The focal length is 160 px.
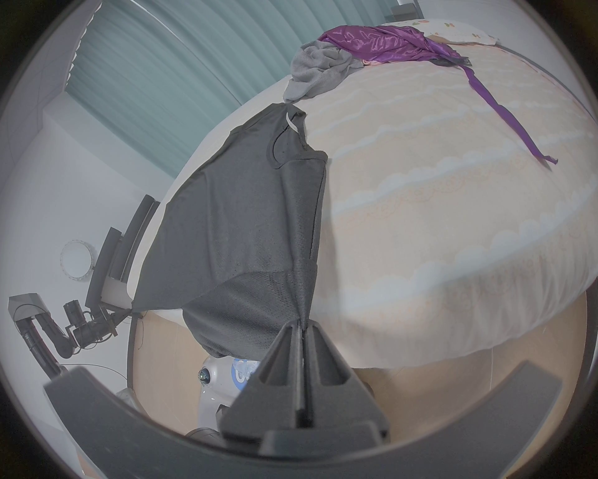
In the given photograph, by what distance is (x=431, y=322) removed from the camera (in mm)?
70

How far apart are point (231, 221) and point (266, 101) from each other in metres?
0.66

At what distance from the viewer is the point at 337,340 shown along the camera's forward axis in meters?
0.10

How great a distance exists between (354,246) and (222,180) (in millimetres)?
288

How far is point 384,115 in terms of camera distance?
0.16 m

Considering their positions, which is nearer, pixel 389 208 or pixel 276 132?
pixel 389 208

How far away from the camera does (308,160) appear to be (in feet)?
0.53

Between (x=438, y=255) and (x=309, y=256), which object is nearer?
(x=438, y=255)

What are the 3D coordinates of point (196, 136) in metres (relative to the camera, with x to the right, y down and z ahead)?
(-1.219, -1.244, 1.525)

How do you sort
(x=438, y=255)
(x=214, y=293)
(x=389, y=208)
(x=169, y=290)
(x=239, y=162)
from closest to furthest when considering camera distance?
1. (x=438, y=255)
2. (x=389, y=208)
3. (x=214, y=293)
4. (x=169, y=290)
5. (x=239, y=162)

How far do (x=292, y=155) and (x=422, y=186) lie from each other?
0.504 feet

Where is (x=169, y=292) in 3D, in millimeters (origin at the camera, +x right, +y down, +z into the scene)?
(-228, 92, 231)

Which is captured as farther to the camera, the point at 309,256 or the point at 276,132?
the point at 276,132

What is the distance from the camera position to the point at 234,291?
0.14 m

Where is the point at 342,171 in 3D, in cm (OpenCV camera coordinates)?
(4.5, -7.0, 15.3)

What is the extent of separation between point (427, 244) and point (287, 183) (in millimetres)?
131

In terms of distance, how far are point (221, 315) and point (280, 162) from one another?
196 millimetres

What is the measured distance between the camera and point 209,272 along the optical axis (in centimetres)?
18.8

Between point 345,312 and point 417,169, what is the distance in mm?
128

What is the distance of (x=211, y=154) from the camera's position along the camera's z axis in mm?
526

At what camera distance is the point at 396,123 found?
144mm

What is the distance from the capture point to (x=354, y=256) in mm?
112

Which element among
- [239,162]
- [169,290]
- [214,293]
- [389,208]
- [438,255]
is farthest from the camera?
[239,162]
